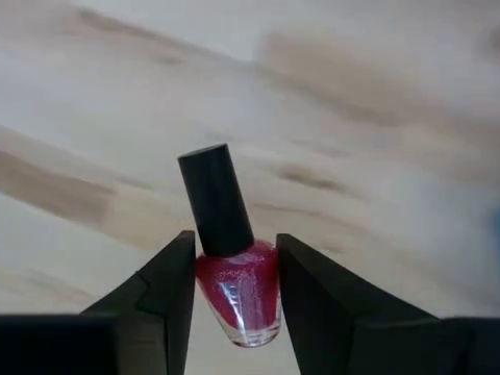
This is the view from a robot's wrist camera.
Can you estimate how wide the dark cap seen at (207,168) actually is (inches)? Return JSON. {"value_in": 0.6}
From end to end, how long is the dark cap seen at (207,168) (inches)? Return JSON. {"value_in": 1.2}
